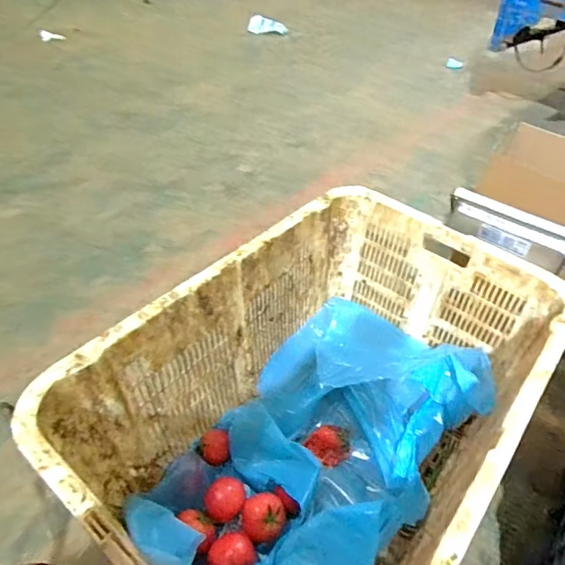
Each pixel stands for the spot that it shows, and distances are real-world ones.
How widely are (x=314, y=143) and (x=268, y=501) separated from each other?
1406mm

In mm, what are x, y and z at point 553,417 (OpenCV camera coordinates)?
(621, 308, 977)

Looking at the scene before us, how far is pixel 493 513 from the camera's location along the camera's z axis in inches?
31.30

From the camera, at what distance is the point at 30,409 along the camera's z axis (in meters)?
0.525

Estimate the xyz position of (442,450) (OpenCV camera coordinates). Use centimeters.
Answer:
(32.0, 33.4, 87.3)

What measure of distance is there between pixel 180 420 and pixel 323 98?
1.756 m

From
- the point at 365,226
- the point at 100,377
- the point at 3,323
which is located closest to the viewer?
the point at 100,377

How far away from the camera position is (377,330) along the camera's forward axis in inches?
36.65

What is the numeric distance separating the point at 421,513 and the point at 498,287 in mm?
400

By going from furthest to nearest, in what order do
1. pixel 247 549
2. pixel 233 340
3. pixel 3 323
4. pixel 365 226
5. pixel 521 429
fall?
pixel 3 323 > pixel 365 226 > pixel 233 340 > pixel 247 549 > pixel 521 429

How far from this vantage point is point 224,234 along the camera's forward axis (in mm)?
1409

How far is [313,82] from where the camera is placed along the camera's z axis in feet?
7.545

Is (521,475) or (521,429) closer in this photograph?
(521,429)

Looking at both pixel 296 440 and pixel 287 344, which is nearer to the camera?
pixel 296 440

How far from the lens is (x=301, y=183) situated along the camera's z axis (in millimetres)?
1591

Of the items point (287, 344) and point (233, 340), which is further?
point (287, 344)

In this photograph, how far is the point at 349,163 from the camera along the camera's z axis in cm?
171.5

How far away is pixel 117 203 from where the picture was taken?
5.123 feet

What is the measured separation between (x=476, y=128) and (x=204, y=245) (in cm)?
133.8

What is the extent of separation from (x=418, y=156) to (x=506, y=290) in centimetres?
112.3

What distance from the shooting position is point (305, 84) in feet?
7.441

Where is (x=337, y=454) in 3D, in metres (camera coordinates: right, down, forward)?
(0.108, 0.325, 0.852)

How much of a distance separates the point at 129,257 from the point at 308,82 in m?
1.443
